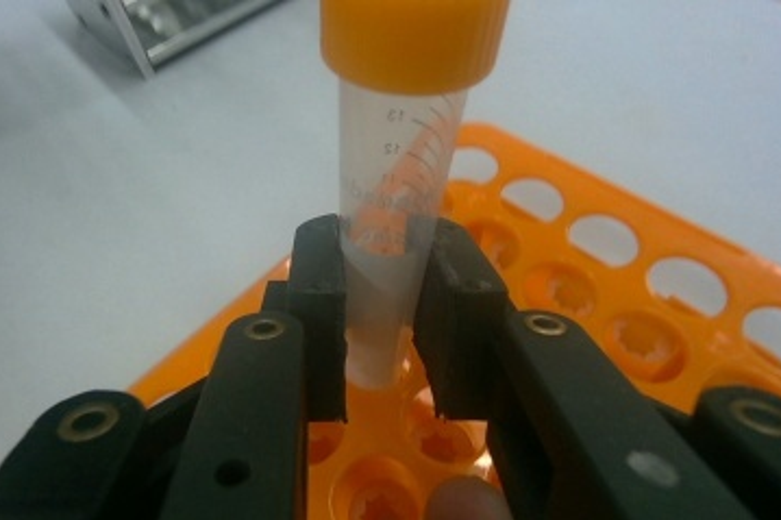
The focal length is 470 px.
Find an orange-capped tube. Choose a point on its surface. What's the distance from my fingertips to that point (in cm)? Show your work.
Where the fingertips would meet: pixel (380, 288), depth ≈ 11.2 cm
Orange-capped tube: pixel (403, 46), depth ≈ 5.1 cm
Forward = object depth - fingertip depth = 5.1 - 11.2 = -6.1 cm
Right of the fingertips ≈ -0.2 cm
Down from the fingertips ≈ -3.0 cm
Distance = √(forward² + right² + down²) = √((-6.1)² + (-0.2)² + (-3.0)²) = 6.8 cm
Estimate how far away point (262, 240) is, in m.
0.20
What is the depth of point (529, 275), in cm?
12.3
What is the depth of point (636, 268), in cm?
12.1
